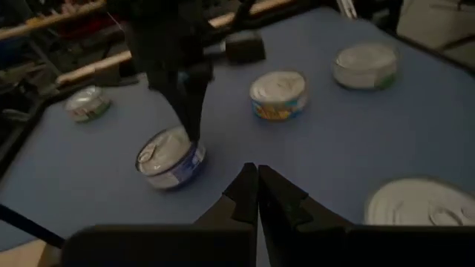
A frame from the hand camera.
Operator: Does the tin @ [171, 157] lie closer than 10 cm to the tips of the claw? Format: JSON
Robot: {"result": false}
